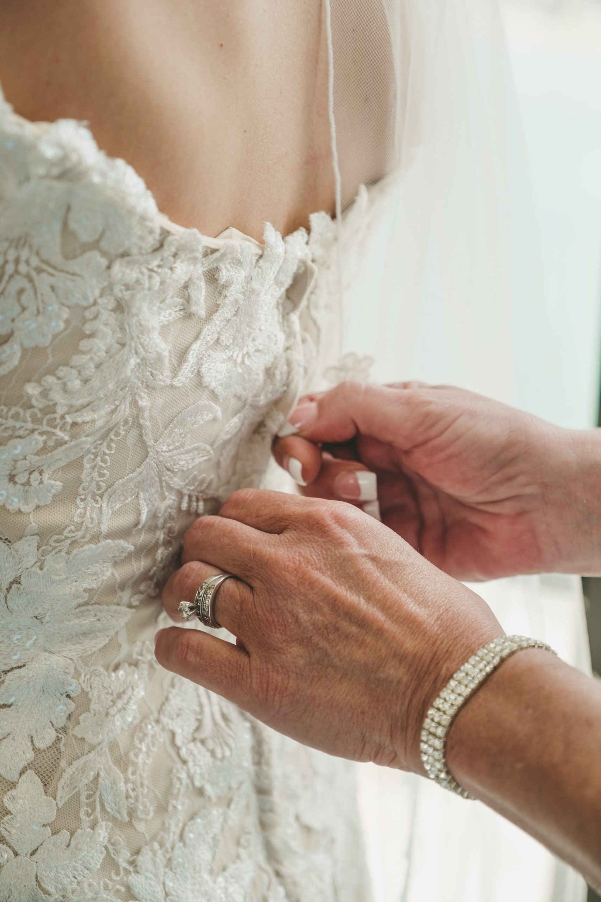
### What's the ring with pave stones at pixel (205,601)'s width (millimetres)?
Around 21 millimetres across.

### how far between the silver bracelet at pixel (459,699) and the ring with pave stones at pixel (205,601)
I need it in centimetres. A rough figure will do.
Looks like 10 centimetres.

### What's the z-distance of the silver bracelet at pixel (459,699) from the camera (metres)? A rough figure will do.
The camera is 0.29 metres from the silver bracelet at pixel (459,699).

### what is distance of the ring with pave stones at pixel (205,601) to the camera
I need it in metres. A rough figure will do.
The depth is 0.33 metres.

